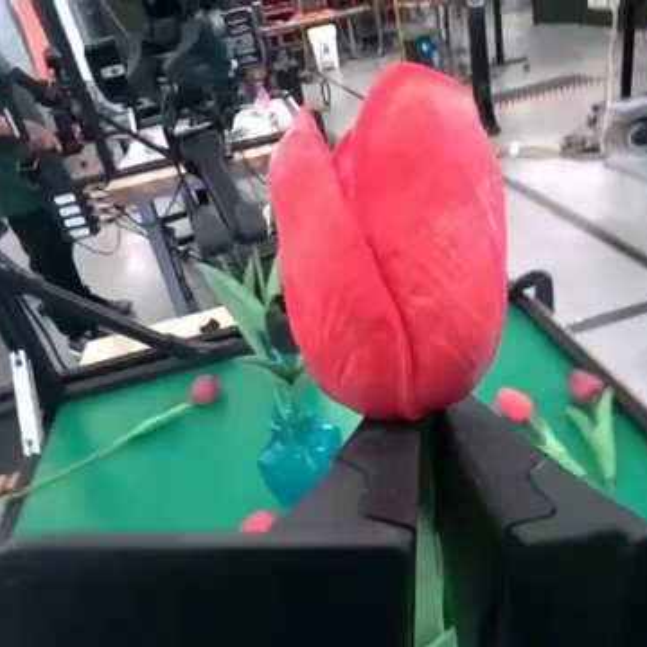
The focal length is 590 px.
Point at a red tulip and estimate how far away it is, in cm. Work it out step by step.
Position in the image: (387, 200)
Edge pixels: (280, 254), (503, 230)
Size in pixels = √((503 - 280)² + (254 - 230)²) = 224 px
True size ≈ 3.5 cm
Depth = focal length · true size / size in pixels = 590 · 3.5 / 224 = 9.2 cm
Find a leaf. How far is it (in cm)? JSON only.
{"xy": [239, 302], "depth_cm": 55.1}
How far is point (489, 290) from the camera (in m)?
0.089
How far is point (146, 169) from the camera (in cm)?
216.3
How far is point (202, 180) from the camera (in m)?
0.626
